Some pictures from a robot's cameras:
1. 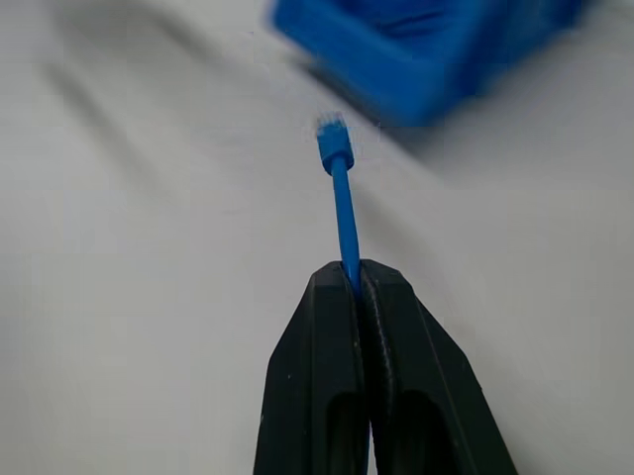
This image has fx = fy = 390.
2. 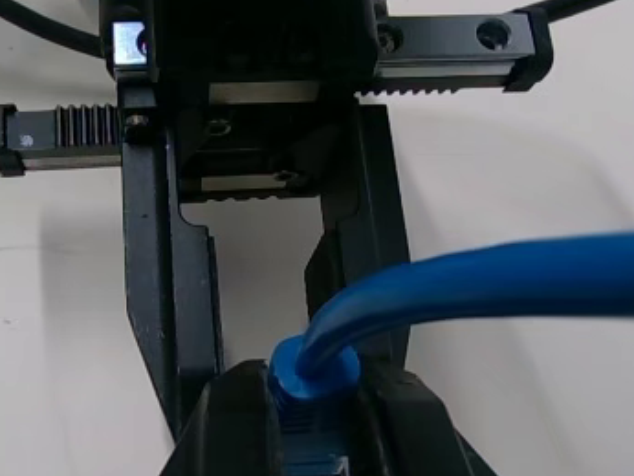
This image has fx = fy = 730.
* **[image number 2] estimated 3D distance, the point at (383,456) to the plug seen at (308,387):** 1.5 centimetres
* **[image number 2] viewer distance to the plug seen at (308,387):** 8.3 centimetres
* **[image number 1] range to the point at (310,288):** 8.0 centimetres
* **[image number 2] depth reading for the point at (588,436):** 16.7 centimetres
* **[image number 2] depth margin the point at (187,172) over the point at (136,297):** 2.4 centimetres
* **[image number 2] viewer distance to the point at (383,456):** 7.2 centimetres
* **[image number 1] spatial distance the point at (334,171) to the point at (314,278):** 4.5 centimetres
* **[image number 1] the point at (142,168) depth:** 23.3 centimetres
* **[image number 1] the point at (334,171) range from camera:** 11.7 centimetres
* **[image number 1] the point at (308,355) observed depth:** 6.5 centimetres
